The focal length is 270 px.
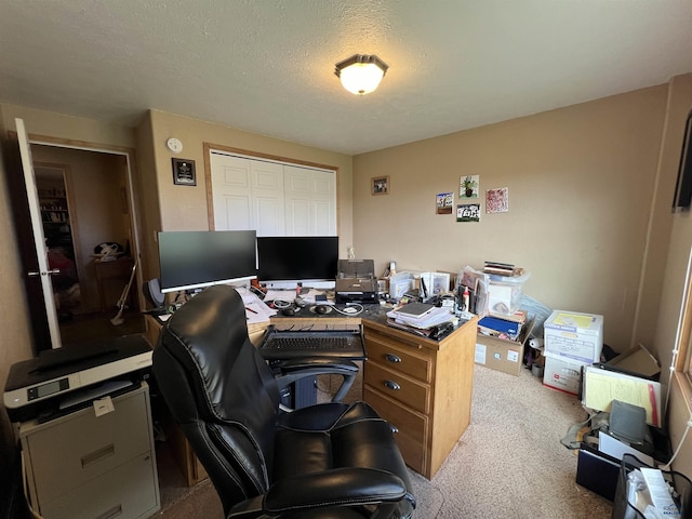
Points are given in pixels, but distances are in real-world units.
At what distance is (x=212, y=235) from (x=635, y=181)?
3242 mm

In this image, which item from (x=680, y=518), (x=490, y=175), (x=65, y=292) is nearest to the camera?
(x=680, y=518)

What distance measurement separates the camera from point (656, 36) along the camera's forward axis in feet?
4.81

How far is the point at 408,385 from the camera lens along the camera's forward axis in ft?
4.87

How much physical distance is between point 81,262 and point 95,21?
381 cm

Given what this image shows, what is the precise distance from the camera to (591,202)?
2.35m

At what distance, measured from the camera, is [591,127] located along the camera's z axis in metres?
2.30

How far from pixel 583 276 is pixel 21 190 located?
200 inches

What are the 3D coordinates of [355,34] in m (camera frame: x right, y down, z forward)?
(0.05, -1.20, 1.46)

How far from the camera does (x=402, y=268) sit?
374 centimetres

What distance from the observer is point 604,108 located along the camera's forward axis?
2.23 m

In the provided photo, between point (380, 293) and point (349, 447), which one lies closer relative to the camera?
point (349, 447)

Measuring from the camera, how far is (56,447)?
1055mm

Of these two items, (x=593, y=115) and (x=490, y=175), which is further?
(x=490, y=175)

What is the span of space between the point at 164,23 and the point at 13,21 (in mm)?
709

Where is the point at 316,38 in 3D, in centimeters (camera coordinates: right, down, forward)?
(-16, -120, 149)

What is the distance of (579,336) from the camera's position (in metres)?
2.15

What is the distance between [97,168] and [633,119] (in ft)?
20.2

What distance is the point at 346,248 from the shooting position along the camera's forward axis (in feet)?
14.1

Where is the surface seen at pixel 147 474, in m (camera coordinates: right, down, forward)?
(-0.93, 1.00, 1.28)

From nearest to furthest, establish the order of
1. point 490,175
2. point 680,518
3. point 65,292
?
1. point 680,518
2. point 490,175
3. point 65,292

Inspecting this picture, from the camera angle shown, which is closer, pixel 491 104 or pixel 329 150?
pixel 491 104

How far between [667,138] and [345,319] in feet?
8.84
